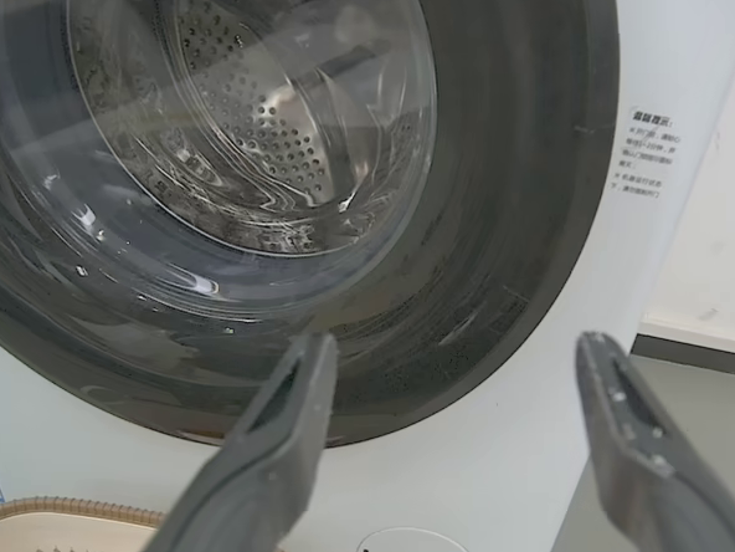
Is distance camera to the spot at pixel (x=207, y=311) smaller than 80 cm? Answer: yes
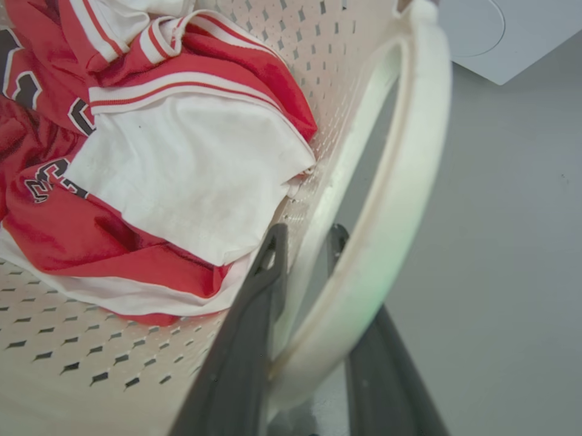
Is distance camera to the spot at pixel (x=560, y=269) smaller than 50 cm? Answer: yes
